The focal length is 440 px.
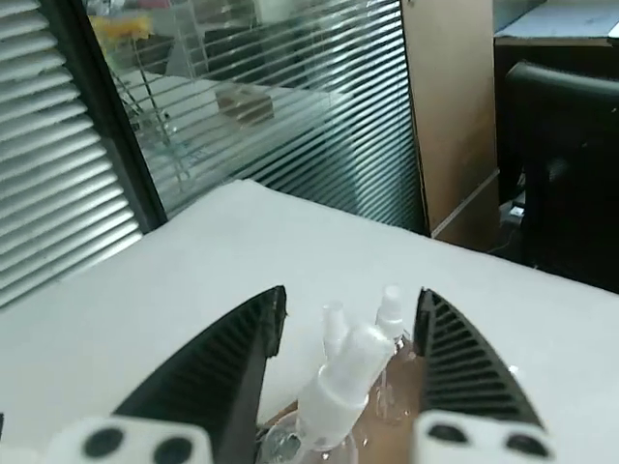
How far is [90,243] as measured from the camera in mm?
709

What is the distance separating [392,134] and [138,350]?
2.960 feet

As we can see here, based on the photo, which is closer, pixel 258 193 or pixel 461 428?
pixel 461 428

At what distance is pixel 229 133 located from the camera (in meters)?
0.855

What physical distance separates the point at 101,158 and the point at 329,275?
403mm

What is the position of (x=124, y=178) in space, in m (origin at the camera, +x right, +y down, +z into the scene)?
(-0.293, -0.078, 0.717)

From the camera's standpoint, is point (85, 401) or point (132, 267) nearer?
point (85, 401)

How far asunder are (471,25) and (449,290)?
897 millimetres

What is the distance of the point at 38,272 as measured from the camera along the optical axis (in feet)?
2.179

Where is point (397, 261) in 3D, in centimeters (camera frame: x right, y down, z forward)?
(12.3, 4.7, 58.3)

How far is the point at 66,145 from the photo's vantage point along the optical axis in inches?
25.47

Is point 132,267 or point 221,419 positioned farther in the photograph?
point 132,267

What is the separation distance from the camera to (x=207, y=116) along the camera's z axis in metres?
0.811

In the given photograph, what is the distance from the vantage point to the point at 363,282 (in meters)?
0.562

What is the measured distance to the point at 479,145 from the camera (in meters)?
1.322

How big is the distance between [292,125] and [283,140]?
0.040 metres

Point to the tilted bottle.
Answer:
[338,387]

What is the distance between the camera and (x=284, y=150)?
0.966 meters
